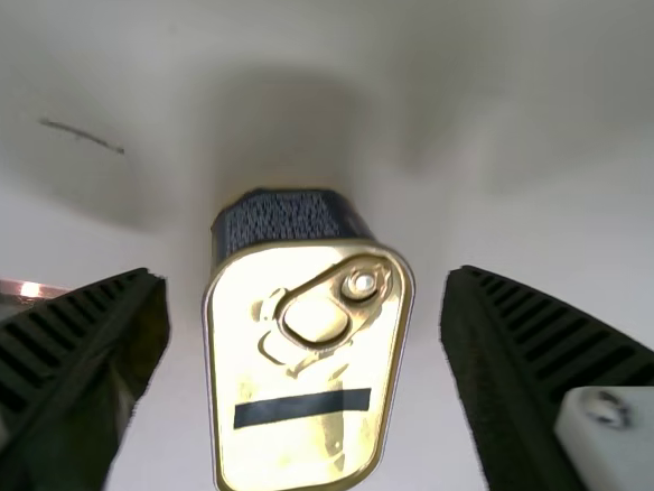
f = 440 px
Point to a gold tin. Don't guess: give N/A if it isn't shown.
=> (278, 371)
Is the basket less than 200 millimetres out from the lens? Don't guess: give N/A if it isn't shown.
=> N/A
Report the depth value at point (420, 272). Roughly is fine. Write numbers in words.
=> One hundred seventy-three millimetres.
